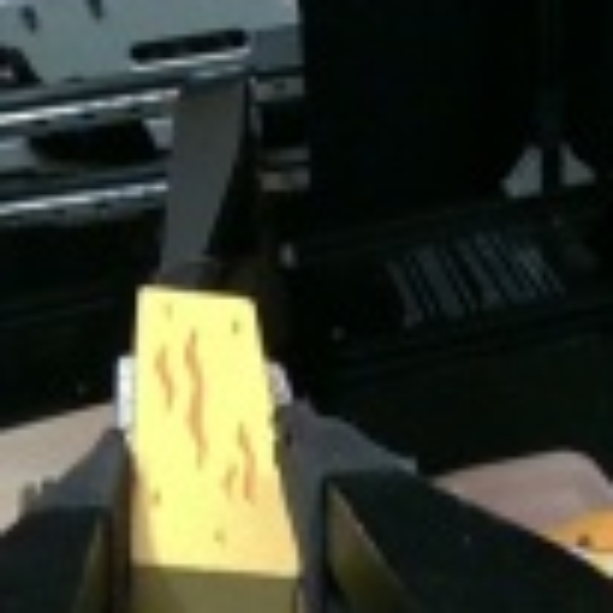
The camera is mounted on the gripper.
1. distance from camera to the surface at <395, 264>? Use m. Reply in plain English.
From where the picture was taken, the surface at <395, 264> is about 0.843m away.
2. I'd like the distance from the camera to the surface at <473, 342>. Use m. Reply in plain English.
The camera sees the surface at <473, 342> at a depth of 0.731m.
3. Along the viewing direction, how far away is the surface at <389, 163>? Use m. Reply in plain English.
The camera is separated from the surface at <389, 163> by 0.891m.
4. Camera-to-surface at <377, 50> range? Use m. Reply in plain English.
The distance between the lens and the surface at <377, 50> is 0.858m.
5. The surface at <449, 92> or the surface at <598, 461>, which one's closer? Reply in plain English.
Of the surface at <598, 461> and the surface at <449, 92>, the camera is closer to the surface at <598, 461>.
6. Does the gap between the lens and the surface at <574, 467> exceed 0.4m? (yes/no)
yes
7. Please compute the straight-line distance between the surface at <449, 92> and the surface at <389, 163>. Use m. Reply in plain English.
As the crow flies, the surface at <449, 92> to the surface at <389, 163> is 0.074m.
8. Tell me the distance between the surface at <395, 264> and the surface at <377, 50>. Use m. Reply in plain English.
The direct distance between the surface at <395, 264> and the surface at <377, 50> works out to 0.147m.
